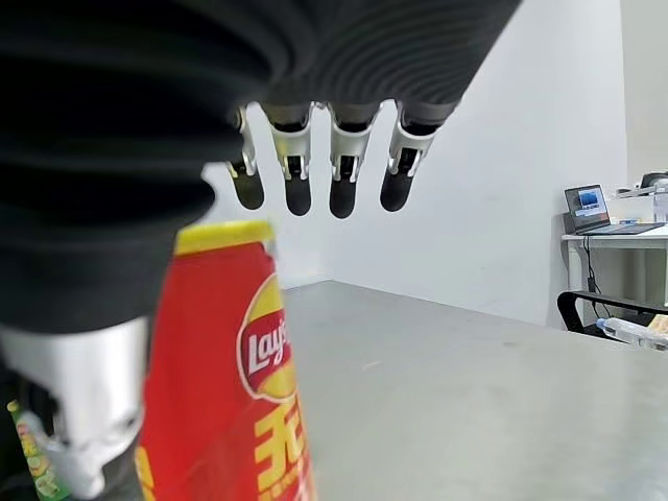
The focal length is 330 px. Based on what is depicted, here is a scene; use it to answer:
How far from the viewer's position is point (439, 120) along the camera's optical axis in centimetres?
12.1

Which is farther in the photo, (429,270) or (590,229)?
(590,229)

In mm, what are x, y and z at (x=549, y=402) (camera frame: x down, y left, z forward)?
(107, -183, 261)

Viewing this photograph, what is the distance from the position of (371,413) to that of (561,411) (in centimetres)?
14.1

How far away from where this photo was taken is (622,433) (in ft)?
0.71

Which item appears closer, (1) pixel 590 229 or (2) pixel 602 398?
(2) pixel 602 398

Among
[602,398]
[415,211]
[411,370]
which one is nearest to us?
[602,398]

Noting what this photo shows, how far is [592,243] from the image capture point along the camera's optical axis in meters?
1.17

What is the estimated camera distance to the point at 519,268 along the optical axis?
115.9 cm

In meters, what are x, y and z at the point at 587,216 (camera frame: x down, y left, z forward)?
(-0.183, -0.988, 1.213)

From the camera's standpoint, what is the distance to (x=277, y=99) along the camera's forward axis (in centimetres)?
8.1

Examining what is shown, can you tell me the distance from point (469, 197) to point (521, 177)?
0.793ft

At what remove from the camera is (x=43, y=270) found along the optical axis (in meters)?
0.05

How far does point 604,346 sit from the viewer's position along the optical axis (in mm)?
340

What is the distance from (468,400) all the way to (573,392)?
8.4 cm

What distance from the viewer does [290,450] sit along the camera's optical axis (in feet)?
0.45

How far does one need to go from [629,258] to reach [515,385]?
1.49 metres
